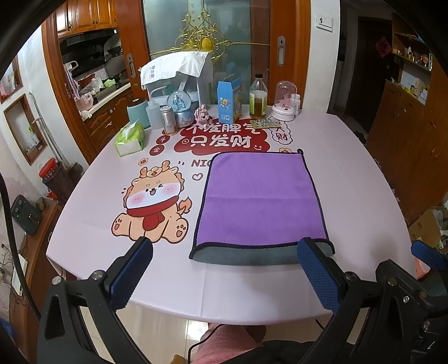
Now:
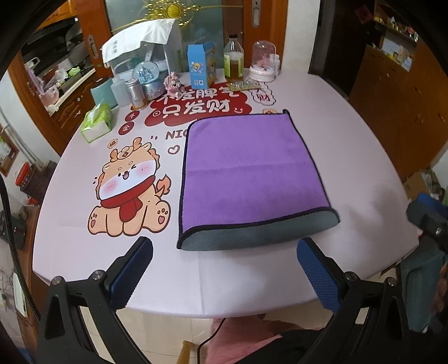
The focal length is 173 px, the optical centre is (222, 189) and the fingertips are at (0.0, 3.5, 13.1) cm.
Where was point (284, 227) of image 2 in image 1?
[285, 253]
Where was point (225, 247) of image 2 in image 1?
[231, 262]
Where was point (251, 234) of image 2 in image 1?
[255, 255]
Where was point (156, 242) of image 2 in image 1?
[171, 251]
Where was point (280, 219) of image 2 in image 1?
[282, 245]
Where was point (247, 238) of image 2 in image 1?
[251, 257]
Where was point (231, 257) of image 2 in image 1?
[235, 272]
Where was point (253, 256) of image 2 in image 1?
[255, 273]
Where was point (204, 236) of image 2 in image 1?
[214, 252]
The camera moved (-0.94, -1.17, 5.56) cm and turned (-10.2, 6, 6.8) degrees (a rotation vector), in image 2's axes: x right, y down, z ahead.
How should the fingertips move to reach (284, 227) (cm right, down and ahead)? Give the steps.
In image 1: (285, 253)
Lens distortion: too large to triangulate
Estimated depth ≈ 27.6 cm
Right of the camera ≈ 10.6 cm
Down from the camera ≈ 6.5 cm
From the fingertips = (right, down, depth) − fingertips = (10.6, 6.5, 27.6) − (0.0, 3.5, 13.1) = (10.6, 3.0, 14.5) cm
Between the fingers? no
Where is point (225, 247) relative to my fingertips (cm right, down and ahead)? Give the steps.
In image 1: (231, 262)
Lens distortion: too large to triangulate
Estimated depth ≈ 26.9 cm
Right of the camera ≈ 0.5 cm
Down from the camera ≈ 9.3 cm
From the fingertips = (right, down, depth) − fingertips = (0.5, 9.3, 26.9) − (0.0, 3.5, 13.1) = (0.5, 5.8, 13.8) cm
Between the fingers? no
